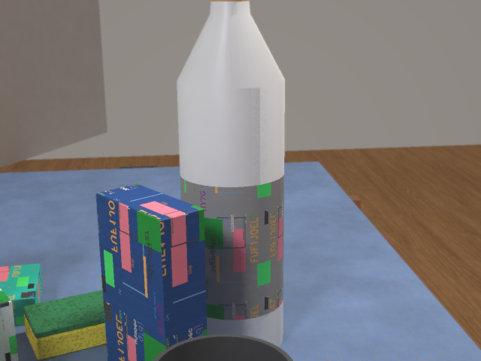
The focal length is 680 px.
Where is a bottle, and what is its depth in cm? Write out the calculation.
Location: (236, 170)
Edge pixels: (179, 173), (283, 173)
Span in the image = 283 - 179 = 104 px
Real span ≈ 8.5 cm
Depth = focal length · real span / span in the image = 680 · 8.5 / 104 = 55.6 cm
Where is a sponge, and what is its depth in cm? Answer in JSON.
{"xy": [65, 325], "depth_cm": 58.6}
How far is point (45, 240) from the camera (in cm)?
86.1
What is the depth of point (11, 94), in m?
4.78
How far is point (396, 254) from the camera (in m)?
0.80
